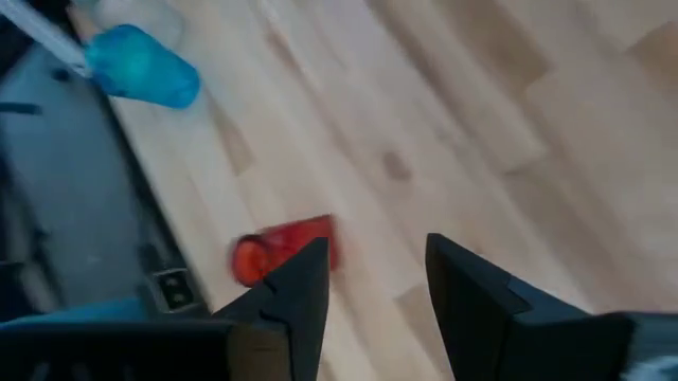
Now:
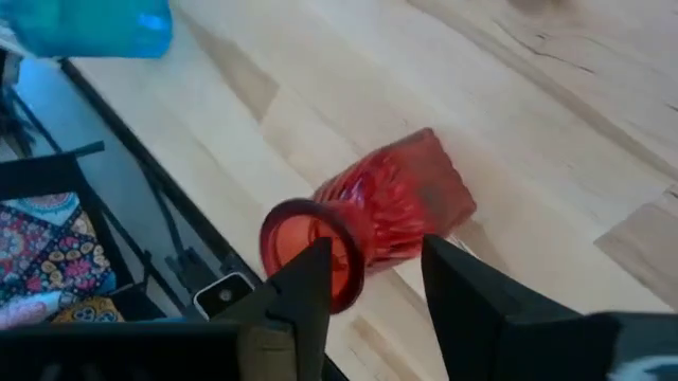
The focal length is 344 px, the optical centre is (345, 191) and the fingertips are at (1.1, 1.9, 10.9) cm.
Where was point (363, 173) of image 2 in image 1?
[286, 231]
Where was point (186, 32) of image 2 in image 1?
[204, 101]
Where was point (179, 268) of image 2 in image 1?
[142, 255]
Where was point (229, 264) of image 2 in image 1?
[174, 261]
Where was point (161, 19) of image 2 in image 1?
[189, 83]
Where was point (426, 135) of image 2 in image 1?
[323, 220]
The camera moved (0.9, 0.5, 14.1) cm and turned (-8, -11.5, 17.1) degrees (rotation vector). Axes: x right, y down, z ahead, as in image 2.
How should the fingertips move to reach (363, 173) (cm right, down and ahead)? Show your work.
In image 1: (286, 231)
Lens distortion: small, but there's too little parallax to triangulate reliably
Depth ≈ 12.7 cm
Right of the camera = (x - centre x) * depth / focal length = (363 - 345) * 12.7 / 344 = 0.7 cm
Down from the camera = (y - centre y) * depth / focal length = (173 - 191) * 12.7 / 344 = -0.7 cm
From the fingertips = (right, down, depth) - fingertips = (0.7, -0.7, 12.7) - (1.1, 1.9, 10.9) = (-0.4, -2.6, 1.8) cm
Between the fingers? no
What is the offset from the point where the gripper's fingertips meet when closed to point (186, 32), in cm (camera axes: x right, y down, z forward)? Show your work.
In image 1: (204, 101)
Lens distortion: small
Corrected for the turn = (204, 101) rotated by (8, 11.5, -17.1) degrees = (249, 91)
Shift in x = 249 - 186 = 63 px
Pixels from centre = 249 - 345 = -96 px
Depth = (focal length * move right - pixels from centre * move ahead) / shift = (344 * 0.9 - (-96) * 14.1) / 63 = (309.6 - (-1353.6)) / 63 = 1663.2 / 63 = 26.4 cm
Right of the camera ≈ -12.3 cm
Down from the camera ≈ -12.3 cm
From the fingertips = (right, down, depth) - fingertips = (-12.3, -12.3, 26.4) - (1.1, 1.9, 10.9) = (-13.4, -14.2, 15.5) cm
Between the fingers? no
